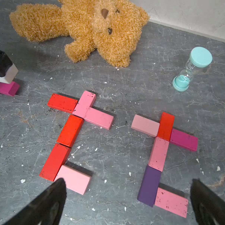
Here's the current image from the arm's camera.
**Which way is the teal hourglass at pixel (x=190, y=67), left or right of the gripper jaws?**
Right.

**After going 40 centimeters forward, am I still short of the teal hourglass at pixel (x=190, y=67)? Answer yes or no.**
No.

